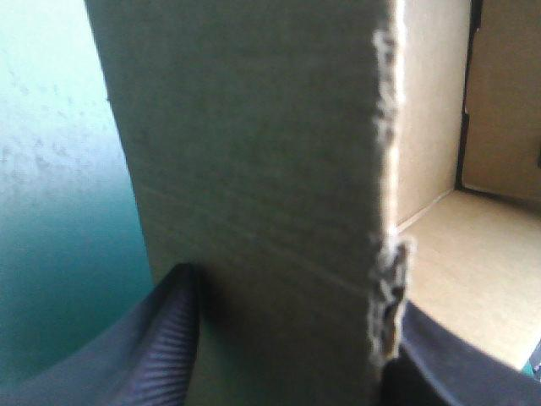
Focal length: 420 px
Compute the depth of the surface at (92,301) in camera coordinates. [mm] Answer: 279mm
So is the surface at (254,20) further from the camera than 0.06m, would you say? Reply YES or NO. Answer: YES
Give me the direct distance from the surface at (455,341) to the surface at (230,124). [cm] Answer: 6.0cm
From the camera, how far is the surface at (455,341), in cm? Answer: 7.7cm
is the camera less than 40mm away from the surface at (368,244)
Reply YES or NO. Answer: NO
